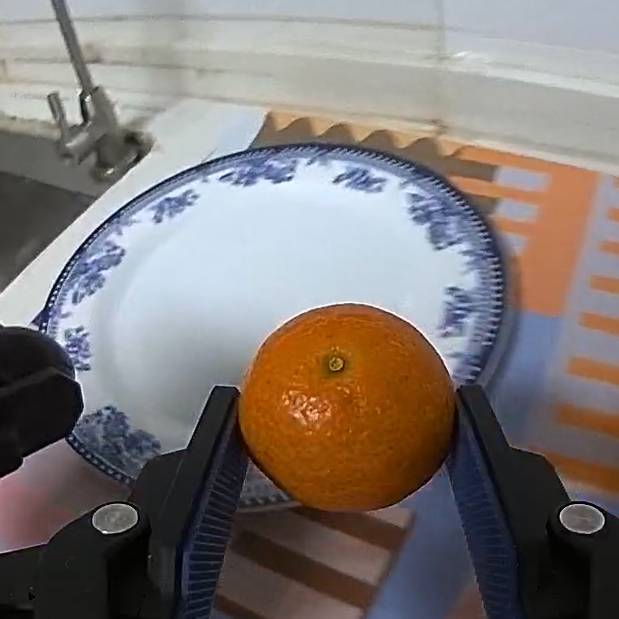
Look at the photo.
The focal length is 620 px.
[INFO] range the blue-and-white plate @ (162, 308) to the orange @ (345, 412) (mm): 197
[INFO] the orange @ (345, 412) width across (mm): 40
[INFO] closest between the blue-and-white plate @ (162, 308) and the orange @ (345, 412): orange
